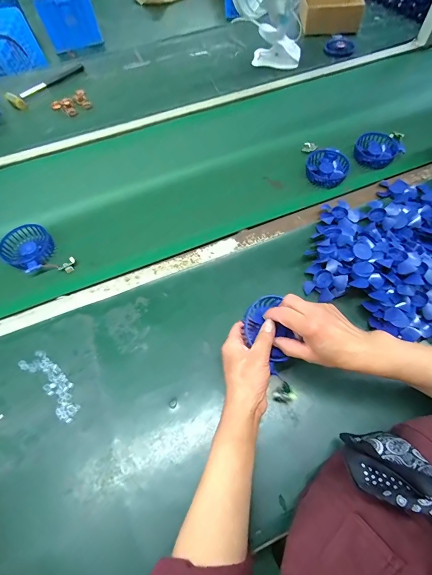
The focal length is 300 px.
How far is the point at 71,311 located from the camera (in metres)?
0.523

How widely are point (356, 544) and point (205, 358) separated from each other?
28.3 cm

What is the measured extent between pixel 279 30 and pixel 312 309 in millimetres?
868

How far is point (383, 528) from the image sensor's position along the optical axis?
238 millimetres

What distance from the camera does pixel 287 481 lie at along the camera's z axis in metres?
0.393

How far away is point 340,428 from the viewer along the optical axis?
1.360 feet

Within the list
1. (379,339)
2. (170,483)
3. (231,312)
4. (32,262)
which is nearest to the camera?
(379,339)

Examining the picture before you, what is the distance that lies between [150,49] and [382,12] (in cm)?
86.5

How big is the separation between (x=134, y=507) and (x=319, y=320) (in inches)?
12.99

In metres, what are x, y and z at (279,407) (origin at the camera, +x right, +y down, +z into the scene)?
(0.092, 0.173, 0.434)

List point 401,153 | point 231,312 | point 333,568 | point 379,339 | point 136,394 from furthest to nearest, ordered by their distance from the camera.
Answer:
point 401,153 > point 231,312 > point 136,394 > point 379,339 > point 333,568

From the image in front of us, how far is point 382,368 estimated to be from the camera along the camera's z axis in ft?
1.131

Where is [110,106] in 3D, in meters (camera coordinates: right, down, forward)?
(-0.284, -0.493, 0.827)

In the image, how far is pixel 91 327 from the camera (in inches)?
19.96

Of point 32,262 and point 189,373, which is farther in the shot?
point 32,262

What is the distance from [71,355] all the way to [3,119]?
0.722m

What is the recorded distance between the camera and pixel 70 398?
452 millimetres

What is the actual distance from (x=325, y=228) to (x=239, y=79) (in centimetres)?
60.0

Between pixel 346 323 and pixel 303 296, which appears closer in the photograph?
pixel 346 323

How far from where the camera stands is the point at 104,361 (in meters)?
0.477

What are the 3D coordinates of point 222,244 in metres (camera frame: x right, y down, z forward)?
(0.014, -0.083, 0.572)

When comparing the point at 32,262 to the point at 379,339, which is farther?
the point at 32,262

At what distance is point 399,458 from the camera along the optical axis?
0.283m
